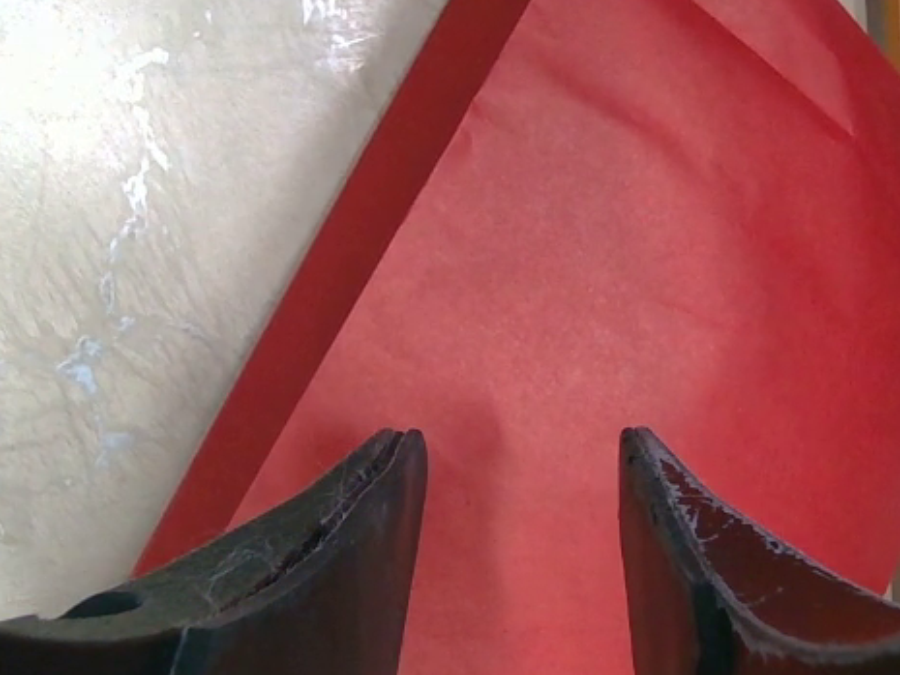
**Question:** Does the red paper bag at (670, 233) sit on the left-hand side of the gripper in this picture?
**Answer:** No

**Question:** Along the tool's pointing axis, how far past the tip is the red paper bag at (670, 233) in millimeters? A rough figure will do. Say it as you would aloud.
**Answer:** Ninety-two millimetres

